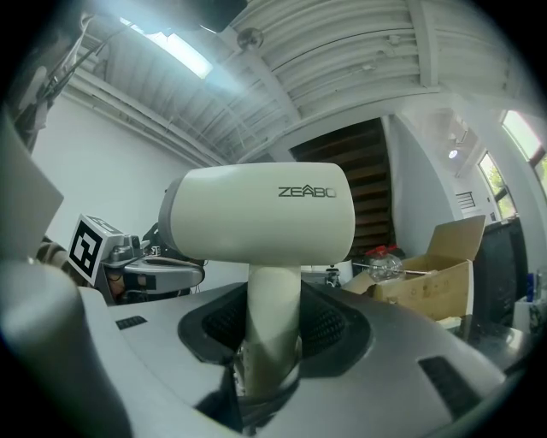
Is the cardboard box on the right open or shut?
The cardboard box is open, with a flap standing up.
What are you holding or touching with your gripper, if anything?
The cream hair dryer's handle is between my gripper's dark fingers, though I can't tell for sure whether they are gripping it firmly.
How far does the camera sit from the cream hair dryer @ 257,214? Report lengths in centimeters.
The cream hair dryer @ 257,214 sits about 7 cm away.
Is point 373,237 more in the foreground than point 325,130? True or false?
False.
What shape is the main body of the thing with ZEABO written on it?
A rounded, stubby cylinder
